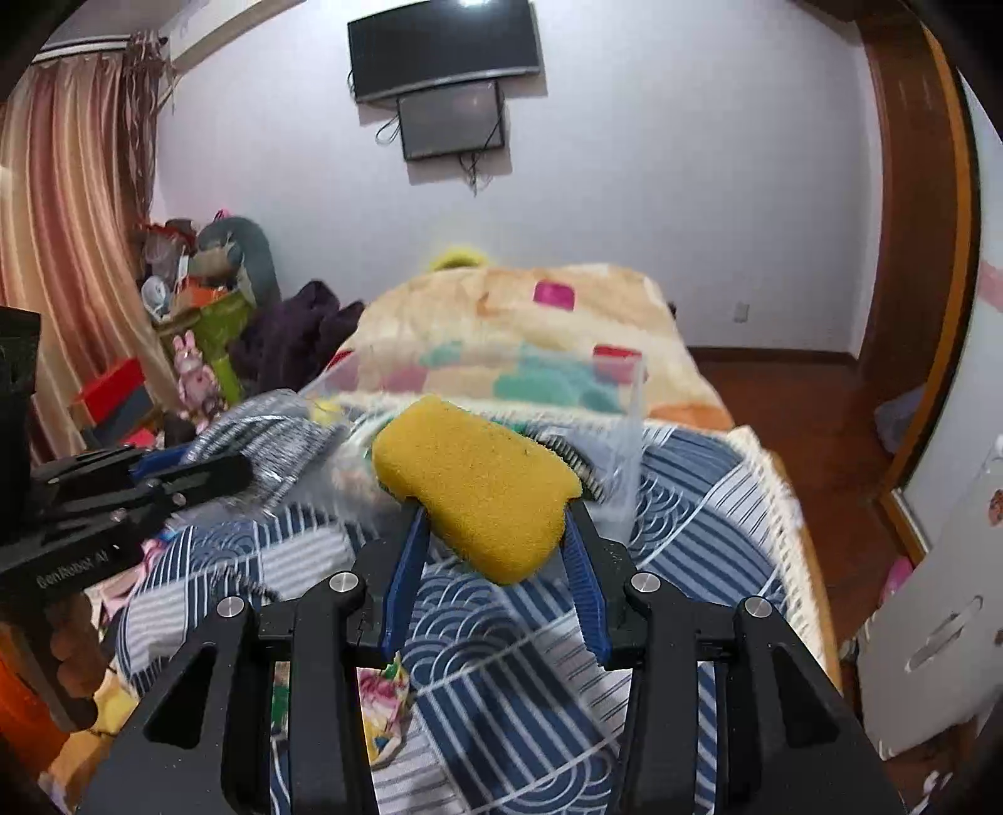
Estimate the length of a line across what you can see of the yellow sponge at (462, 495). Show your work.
Real span ≈ 3.6 cm
Endpoints: (432, 530), (519, 433)
Span in the image = √((519 − 432)² + (530 − 433)²) = 130 px
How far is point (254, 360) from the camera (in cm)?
83.5
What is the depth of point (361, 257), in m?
1.520
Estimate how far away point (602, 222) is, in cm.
134.7
